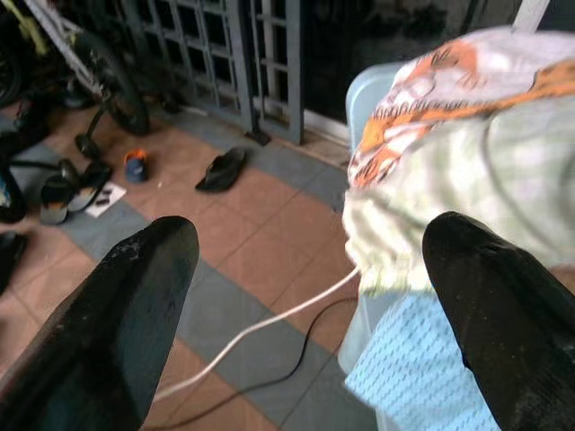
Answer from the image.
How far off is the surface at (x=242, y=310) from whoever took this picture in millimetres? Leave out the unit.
923
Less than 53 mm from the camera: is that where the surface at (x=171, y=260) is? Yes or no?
No
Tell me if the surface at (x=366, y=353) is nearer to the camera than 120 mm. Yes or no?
No
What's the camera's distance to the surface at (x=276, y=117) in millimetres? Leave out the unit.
1333
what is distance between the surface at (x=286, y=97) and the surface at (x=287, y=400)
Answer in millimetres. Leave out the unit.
943
